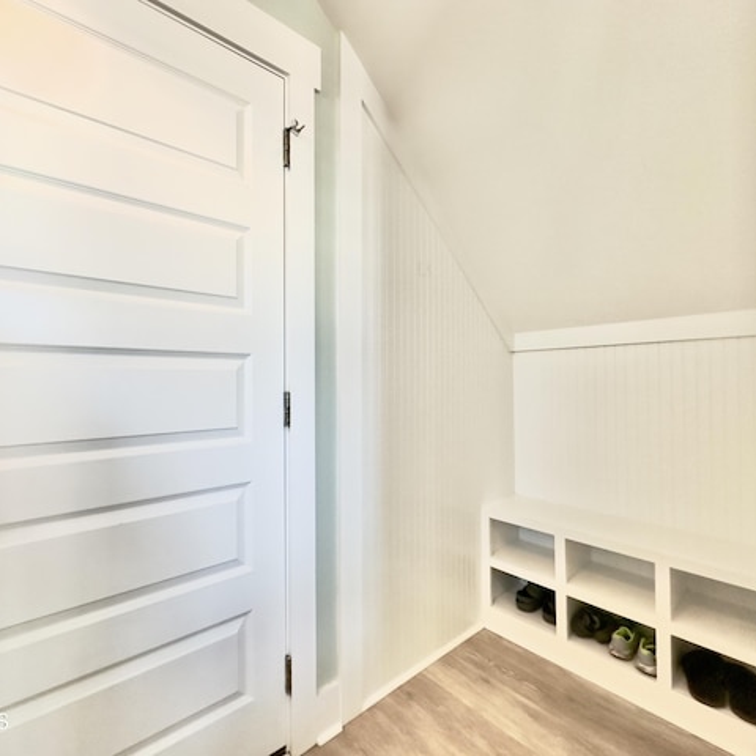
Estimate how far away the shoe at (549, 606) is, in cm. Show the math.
Opposite edges: (548, 590), (550, 624)
True size parallel to the image plane: about 15.0 cm
Size in the image = sqrt((550 - 548)^2 + (624 - 590)^2) = 34 px
Focal length: about 390 px
Depth = focal length * true size / size in the image = 390 * 15.0 / 34 = 172.1 cm
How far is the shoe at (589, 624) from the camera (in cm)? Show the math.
Opposite edges: (570, 618), (614, 628)
True size parallel to the image plane: about 18.3 cm
Size in the image = sqrt((614 - 570)^2 + (628 - 618)^2) = 45 px
Depth = focal length * true size / size in the image = 390 * 18.3 / 45 = 158.6 cm
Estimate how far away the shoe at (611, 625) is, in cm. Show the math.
Opposite edges: (612, 613), (601, 644)
True size parallel to the image plane: about 13.1 cm
Size in the image = sqrt((612 - 601)^2 + (644 - 613)^2) = 33 px
Depth = focal length * true size / size in the image = 390 * 13.1 / 33 = 154.8 cm
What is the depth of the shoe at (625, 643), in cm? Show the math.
Opposite edges: (628, 627), (618, 659)
True size parallel to the image plane: about 12.8 cm
Size in the image = sqrt((628 - 618)^2 + (659 - 627)^2) = 34 px
Depth = focal length * true size / size in the image = 390 * 12.8 / 34 = 146.8 cm
